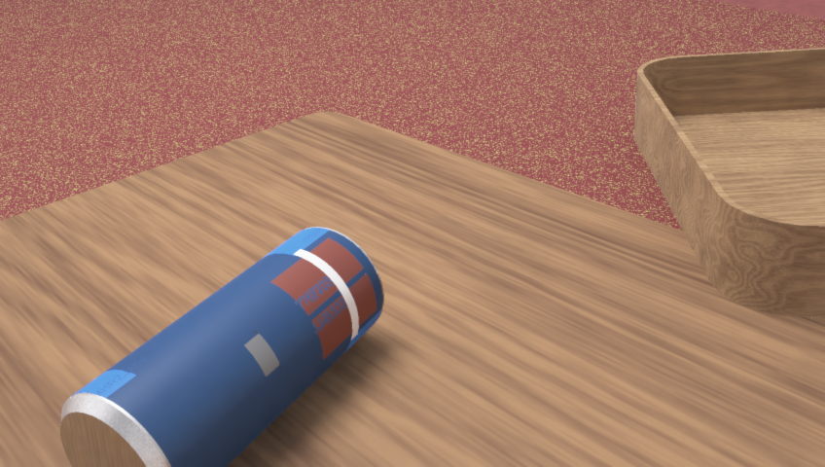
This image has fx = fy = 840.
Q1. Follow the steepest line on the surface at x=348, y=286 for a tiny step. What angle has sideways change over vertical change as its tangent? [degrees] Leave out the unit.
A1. 31

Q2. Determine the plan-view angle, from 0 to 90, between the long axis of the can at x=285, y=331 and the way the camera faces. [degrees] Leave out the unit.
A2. 32

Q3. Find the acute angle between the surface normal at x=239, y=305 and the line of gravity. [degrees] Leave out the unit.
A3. 12

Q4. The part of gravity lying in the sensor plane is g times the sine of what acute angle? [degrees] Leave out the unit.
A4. 62

